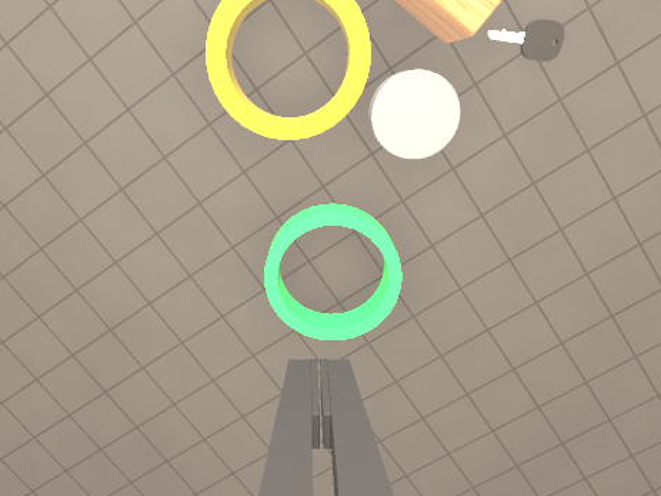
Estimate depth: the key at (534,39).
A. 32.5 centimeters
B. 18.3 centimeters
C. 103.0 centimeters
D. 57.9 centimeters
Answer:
A. 32.5 centimeters
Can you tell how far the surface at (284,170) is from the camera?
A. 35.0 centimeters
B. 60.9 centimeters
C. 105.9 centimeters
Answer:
A. 35.0 centimeters
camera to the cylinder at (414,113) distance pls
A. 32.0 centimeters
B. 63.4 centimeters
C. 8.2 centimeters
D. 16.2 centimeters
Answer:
A. 32.0 centimeters
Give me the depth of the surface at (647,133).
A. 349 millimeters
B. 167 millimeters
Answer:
A. 349 millimeters
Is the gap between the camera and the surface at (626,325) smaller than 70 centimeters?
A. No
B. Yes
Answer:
B. Yes
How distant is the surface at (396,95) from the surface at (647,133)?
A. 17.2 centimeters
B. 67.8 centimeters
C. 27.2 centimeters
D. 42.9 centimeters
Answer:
A. 17.2 centimeters
